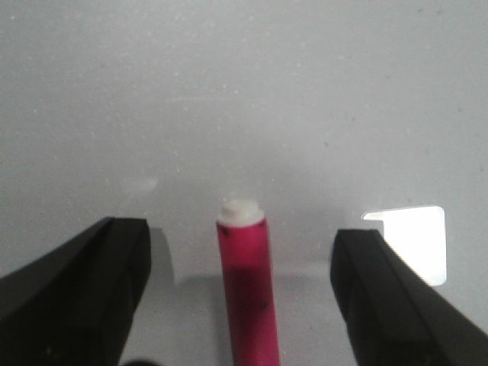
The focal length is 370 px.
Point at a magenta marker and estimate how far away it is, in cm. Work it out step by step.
Pixel: (241, 221)
Opposite edges: (225, 285), (271, 281)
Size in pixels = √((271 - 225)² + (285 - 281)²) = 46 px
Actual size ≈ 1.5 cm
Distance = focal length × actual size / size in pixels = 370 × 1.5 / 46 = 12.1 cm
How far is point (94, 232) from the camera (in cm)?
9.8
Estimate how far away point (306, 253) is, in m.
0.130
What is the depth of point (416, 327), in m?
0.073
